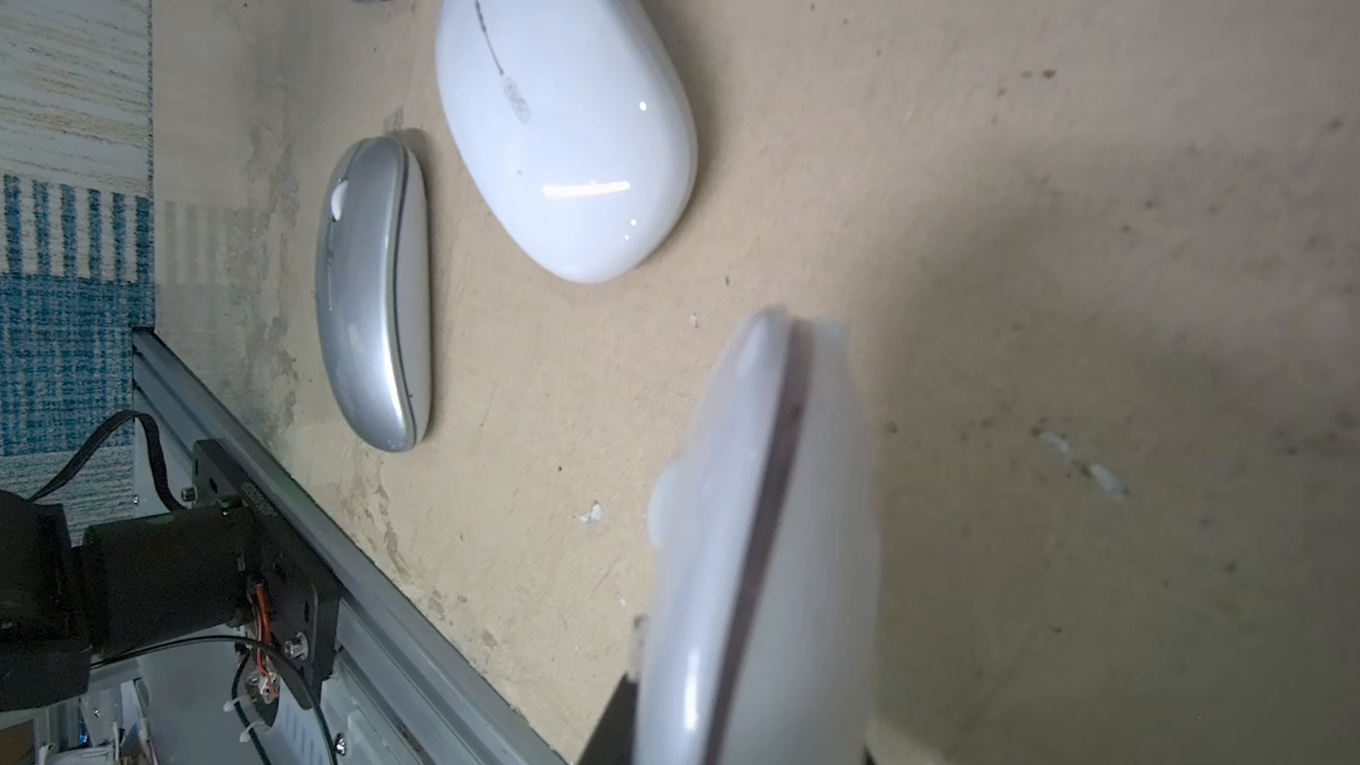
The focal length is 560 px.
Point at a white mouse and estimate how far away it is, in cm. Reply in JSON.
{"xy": [562, 92], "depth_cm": 12.5}
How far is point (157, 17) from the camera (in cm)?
40.2
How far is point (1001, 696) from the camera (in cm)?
10.7
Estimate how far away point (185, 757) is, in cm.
45.4
